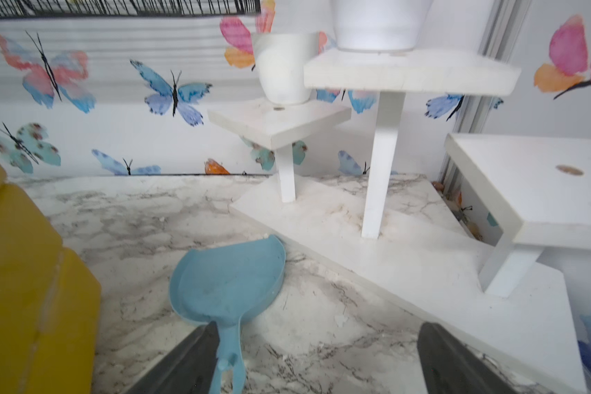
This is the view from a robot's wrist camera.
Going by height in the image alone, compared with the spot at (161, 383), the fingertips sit higher.
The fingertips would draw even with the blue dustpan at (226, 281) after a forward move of 7 inches.
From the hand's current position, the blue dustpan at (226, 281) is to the left.
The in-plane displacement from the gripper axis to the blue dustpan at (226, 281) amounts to 4 inches left and 5 inches down.
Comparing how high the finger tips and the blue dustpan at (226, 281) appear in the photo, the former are lower.
